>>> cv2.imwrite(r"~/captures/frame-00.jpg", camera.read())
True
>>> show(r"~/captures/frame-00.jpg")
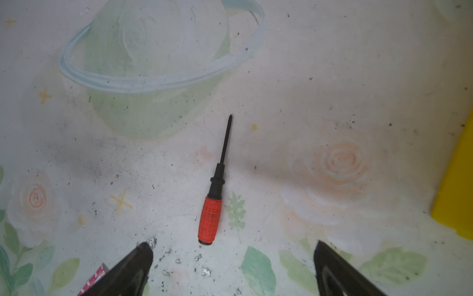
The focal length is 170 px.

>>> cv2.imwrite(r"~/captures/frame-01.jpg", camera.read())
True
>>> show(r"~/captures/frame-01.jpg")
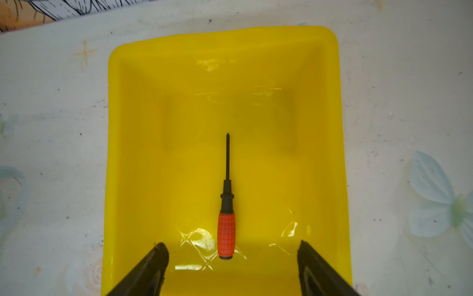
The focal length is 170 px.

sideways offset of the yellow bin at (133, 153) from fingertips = 8 cm to the left
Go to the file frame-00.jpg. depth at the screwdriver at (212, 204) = 16 cm
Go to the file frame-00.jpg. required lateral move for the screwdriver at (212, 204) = left
